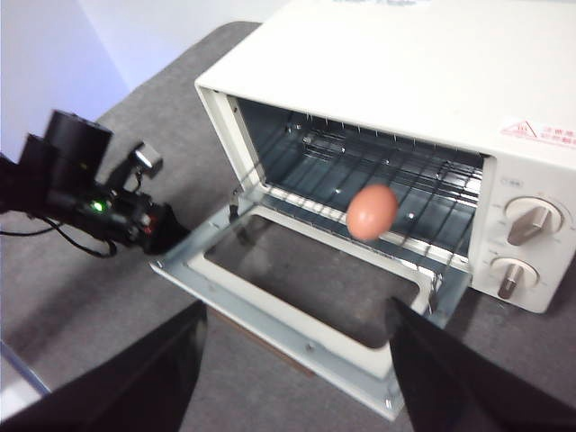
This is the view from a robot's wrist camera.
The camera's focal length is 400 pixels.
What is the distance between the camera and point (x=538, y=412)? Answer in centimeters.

6.7 centimeters.

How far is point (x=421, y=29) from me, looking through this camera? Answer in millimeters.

383 millimeters.

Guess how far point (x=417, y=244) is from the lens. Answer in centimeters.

40.2 centimeters.

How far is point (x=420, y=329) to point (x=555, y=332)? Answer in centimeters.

35.9 centimeters.

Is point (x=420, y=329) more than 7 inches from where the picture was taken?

No.

